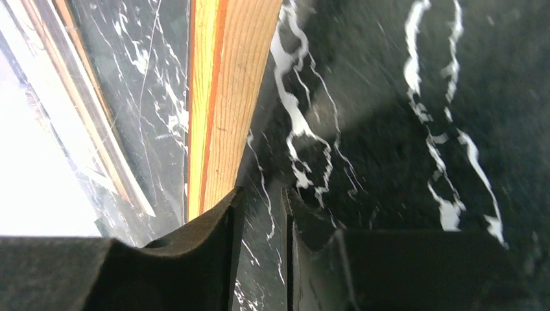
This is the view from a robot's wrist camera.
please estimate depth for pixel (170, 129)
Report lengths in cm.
It's 21.4 cm away.
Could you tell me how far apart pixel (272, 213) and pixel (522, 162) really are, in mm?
122 mm
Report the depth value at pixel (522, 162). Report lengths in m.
Depth: 0.078 m.
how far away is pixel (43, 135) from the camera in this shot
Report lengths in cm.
Somewhere near 60.8 cm.
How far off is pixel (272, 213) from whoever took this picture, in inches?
The camera is 6.8 in from pixel (272, 213).
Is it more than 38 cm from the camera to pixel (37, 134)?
yes
